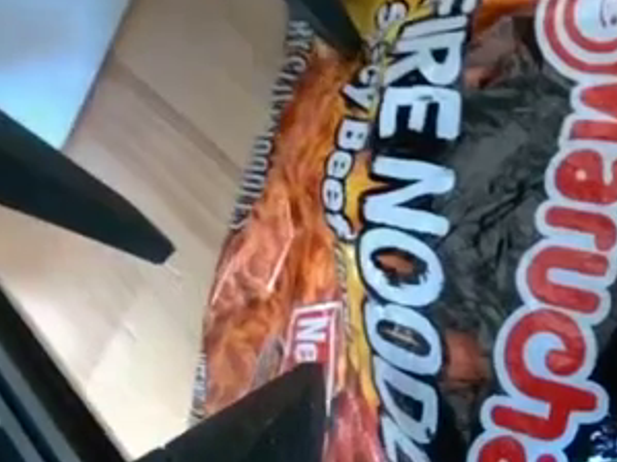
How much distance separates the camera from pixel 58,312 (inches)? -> About 9.9 in.
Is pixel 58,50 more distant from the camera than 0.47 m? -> No.
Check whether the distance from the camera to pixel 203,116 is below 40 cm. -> Yes.
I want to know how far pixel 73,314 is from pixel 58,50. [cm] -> Straight line: 8.6 cm.
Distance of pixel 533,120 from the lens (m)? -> Roughly 0.102 m.
